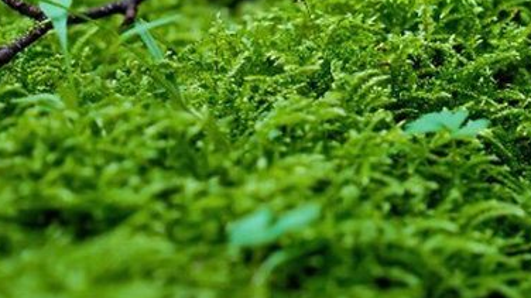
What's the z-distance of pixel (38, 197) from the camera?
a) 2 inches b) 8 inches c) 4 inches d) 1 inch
b) 8 inches
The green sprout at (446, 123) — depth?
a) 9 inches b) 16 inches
a) 9 inches
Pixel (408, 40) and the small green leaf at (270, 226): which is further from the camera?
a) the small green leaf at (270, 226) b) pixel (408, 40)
b) pixel (408, 40)
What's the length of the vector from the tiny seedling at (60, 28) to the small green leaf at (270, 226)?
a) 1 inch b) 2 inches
b) 2 inches
